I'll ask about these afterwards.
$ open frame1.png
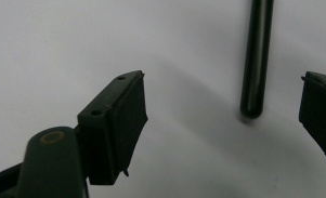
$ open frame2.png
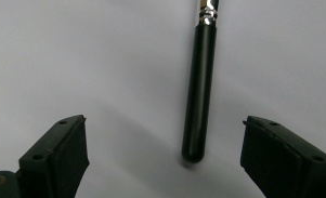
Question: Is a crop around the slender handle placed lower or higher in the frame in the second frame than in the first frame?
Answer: lower

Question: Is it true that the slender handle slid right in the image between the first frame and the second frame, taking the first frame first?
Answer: no

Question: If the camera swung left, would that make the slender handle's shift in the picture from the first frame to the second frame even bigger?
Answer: no

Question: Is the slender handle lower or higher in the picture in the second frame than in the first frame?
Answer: lower

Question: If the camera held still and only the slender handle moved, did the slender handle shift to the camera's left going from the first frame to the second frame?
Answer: yes

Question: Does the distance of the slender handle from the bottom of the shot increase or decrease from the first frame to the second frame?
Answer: decrease

